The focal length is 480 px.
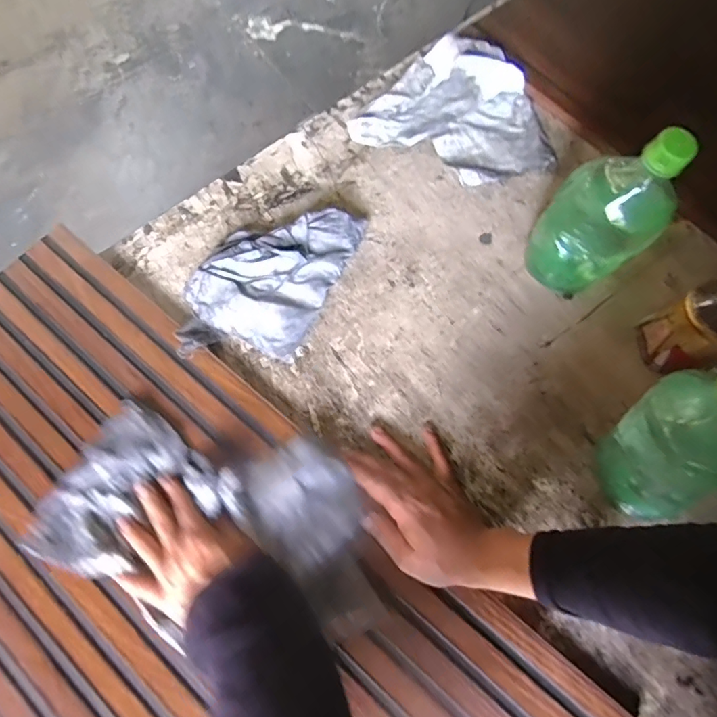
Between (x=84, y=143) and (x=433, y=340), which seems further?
(x=84, y=143)

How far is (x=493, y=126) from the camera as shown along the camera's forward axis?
0.611 m

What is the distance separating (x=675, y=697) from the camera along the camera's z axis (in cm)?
40.4

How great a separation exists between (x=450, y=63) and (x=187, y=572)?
65.3 cm

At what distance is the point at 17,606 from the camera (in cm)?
43.0

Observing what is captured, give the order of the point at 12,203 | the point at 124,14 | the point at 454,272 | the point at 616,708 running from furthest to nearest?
1. the point at 124,14
2. the point at 12,203
3. the point at 454,272
4. the point at 616,708

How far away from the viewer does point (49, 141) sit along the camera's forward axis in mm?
1820

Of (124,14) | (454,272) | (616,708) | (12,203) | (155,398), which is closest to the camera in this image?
(616,708)

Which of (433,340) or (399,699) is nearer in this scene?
(399,699)

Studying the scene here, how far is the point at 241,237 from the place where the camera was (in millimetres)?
548

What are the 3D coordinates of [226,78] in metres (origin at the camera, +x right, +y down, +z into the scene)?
(-0.514, -1.090, 1.857)

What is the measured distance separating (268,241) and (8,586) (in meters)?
0.413

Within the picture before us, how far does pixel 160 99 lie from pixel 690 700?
217.6 cm

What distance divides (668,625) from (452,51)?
65.0cm

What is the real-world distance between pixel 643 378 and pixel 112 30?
247.9 centimetres

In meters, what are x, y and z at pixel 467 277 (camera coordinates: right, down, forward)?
(0.125, -0.093, 0.548)

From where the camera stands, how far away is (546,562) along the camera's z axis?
0.365m

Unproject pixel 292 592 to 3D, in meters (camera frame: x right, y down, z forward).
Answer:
(-0.055, 0.197, 0.401)

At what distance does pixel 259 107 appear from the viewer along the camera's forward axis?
1.863 m

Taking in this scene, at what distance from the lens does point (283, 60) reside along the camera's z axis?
1888mm

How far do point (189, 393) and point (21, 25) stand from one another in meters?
2.485

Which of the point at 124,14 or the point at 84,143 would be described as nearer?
the point at 84,143

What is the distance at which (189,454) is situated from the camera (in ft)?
1.524
